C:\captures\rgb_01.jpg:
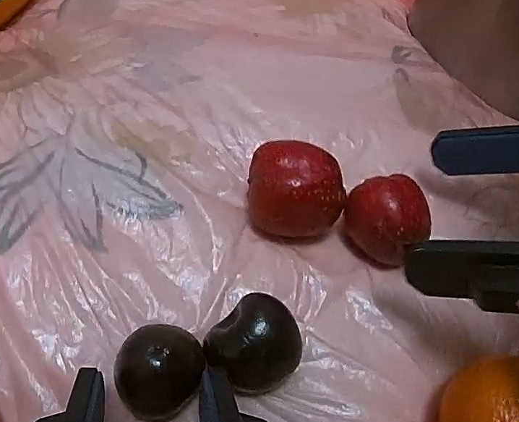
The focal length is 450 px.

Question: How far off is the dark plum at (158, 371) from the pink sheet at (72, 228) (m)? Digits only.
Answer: 0.064

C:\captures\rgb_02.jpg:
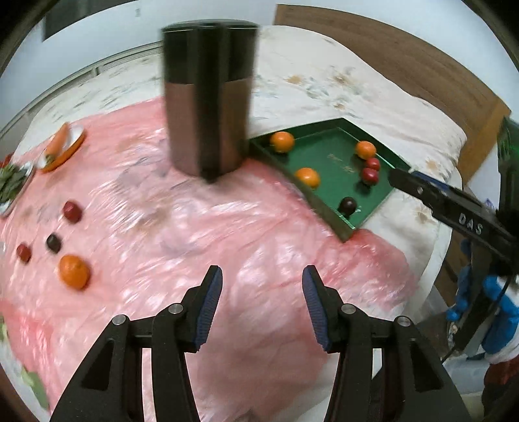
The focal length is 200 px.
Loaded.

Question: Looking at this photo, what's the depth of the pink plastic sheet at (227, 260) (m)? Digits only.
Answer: 0.202

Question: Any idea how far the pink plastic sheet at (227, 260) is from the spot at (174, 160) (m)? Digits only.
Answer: 0.201

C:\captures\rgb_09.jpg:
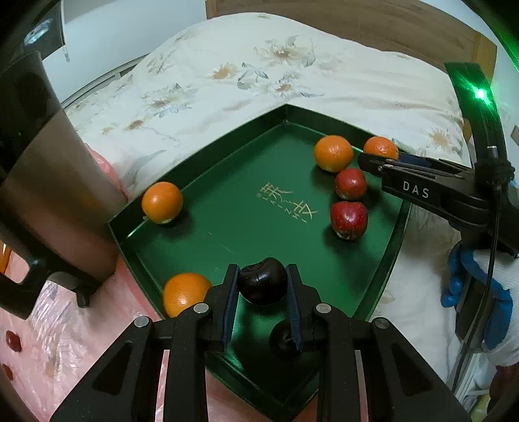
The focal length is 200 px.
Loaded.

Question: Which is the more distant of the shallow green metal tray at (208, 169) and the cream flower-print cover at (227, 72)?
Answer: cream flower-print cover

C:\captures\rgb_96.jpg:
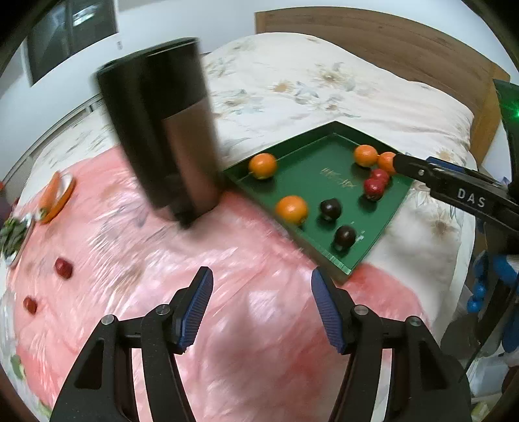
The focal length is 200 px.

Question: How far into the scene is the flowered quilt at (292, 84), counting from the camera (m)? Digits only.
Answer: 0.562

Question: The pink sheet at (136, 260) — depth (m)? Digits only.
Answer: 0.220

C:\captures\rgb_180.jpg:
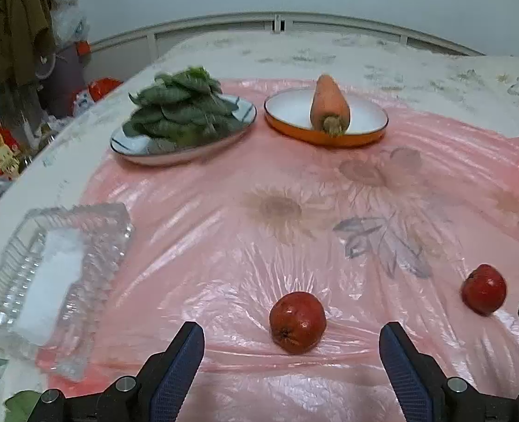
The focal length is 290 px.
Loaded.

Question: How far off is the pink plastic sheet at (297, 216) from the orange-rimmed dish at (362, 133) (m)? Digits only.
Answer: 0.162

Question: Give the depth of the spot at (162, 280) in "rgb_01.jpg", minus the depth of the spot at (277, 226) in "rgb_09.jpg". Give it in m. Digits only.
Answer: -0.038

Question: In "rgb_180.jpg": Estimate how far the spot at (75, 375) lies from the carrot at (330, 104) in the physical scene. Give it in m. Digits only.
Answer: 0.353

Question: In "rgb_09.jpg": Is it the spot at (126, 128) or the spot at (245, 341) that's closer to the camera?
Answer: spot at (245, 341)

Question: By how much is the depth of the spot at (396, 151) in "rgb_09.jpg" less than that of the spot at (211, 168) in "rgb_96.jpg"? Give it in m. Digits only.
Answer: 0.097

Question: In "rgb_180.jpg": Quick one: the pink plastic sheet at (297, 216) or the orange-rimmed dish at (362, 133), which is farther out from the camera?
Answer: orange-rimmed dish

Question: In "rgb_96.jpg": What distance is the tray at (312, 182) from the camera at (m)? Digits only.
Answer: 0.299

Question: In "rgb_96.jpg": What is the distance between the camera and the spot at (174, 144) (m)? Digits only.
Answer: 0.190

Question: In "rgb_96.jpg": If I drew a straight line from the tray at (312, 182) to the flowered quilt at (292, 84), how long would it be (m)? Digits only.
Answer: 0.480

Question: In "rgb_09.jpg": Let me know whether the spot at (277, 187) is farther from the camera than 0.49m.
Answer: No

